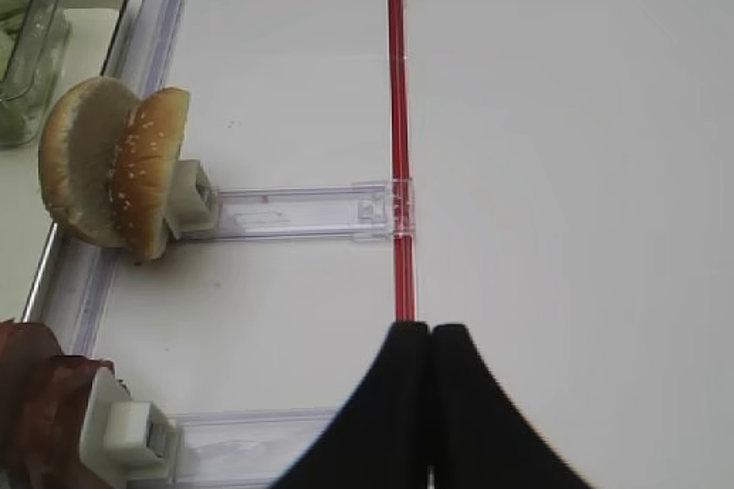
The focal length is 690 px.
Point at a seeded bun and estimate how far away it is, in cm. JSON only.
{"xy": [148, 149], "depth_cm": 32.9}
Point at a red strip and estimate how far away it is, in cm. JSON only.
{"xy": [403, 249], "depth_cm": 39.5}
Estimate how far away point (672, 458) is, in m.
0.330
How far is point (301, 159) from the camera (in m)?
0.432
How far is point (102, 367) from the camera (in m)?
0.299
